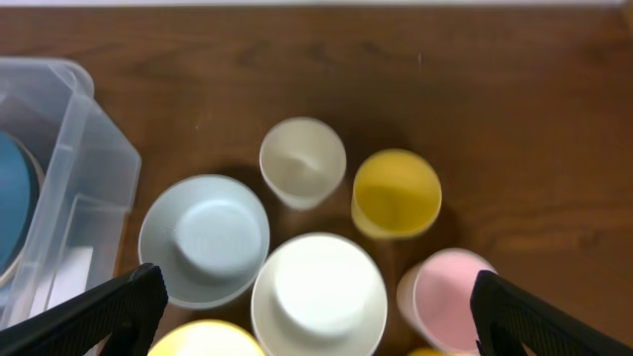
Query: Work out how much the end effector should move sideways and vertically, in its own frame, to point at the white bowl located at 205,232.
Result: left 4.6 in, down 5.0 in
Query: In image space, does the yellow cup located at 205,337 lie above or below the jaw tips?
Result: below
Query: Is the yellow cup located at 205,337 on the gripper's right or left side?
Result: left
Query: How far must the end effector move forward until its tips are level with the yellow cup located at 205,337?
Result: approx. 5.6 in
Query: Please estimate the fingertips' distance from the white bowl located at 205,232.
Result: approx. 10.9 in
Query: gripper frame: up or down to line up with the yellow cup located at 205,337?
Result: down
